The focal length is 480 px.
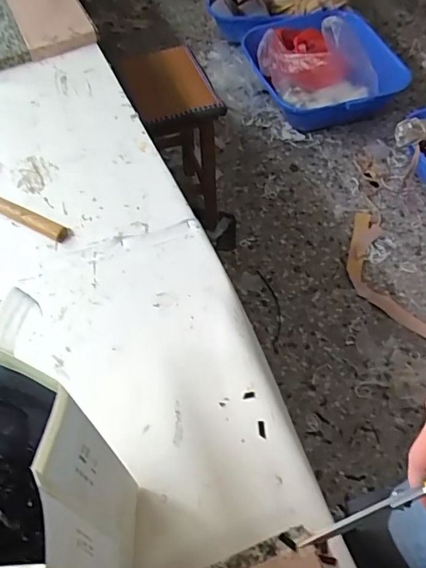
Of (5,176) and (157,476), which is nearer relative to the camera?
(157,476)

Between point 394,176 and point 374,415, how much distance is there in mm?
898

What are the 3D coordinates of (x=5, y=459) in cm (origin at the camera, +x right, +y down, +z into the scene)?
(-21.4, 18.1, 48.3)

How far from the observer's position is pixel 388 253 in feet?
5.21

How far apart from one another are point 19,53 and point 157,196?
0.58 m

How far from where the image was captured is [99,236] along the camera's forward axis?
752mm

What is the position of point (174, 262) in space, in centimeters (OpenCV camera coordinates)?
(-5.8, -3.2, 72.0)

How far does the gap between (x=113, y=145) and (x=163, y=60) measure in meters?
0.87

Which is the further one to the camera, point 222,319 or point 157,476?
point 222,319

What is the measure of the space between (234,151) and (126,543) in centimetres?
164.7

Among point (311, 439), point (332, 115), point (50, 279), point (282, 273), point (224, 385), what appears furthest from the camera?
point (332, 115)

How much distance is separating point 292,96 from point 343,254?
25.39 inches

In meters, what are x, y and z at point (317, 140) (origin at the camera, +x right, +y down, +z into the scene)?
(0.401, -0.556, 1.902)

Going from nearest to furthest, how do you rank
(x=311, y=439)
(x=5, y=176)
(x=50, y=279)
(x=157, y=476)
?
(x=157, y=476)
(x=50, y=279)
(x=5, y=176)
(x=311, y=439)

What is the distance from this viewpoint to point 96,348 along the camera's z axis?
0.64 m

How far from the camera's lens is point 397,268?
1.56m

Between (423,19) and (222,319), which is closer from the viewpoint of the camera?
(222,319)

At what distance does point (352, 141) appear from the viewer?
1.88 m

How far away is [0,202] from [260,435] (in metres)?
0.56

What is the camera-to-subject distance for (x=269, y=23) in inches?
80.98

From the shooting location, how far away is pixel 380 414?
129.8 cm

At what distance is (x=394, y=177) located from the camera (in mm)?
1762

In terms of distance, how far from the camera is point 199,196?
1.70 m
